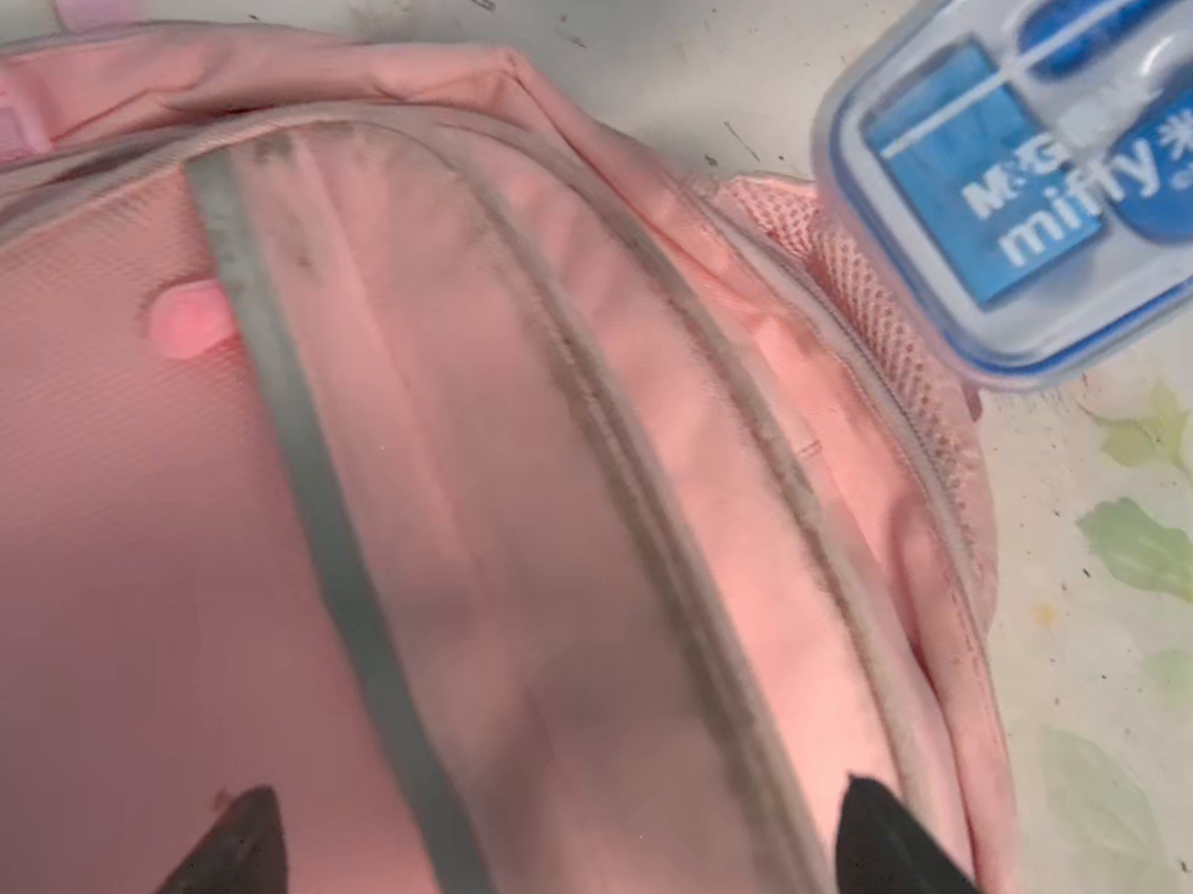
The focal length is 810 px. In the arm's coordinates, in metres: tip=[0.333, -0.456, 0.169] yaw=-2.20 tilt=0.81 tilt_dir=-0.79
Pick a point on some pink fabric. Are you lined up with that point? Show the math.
Pink fabric: pixel (128, 563)
Going straight down, the gripper lands at: (460, 713)
Gap right in the image ≈ -0.071 m
Gap up in the image ≈ 0.033 m
Image right, in the arm's axes = (cos(yaw), sin(yaw)) = (cos(-2.20), sin(-2.20)) = (-0.589, -0.808)
Image up, in the arm's axes = (-sin(yaw), cos(yaw)) = (0.808, -0.589)
Move = gap right × image right + gap up × image up = -0.071 × (-0.589, -0.808) + 0.033 × (0.808, -0.589) = (0.068, 0.038) m
New position = tip + move = (0.333, -0.456) + (0.068, 0.038) = (0.401, -0.418) m
Distance to move = √(0.068² + 0.038²) = 0.078 m
Lined up (within 0.02 m)? 0.078 ≥ 0.02, so no
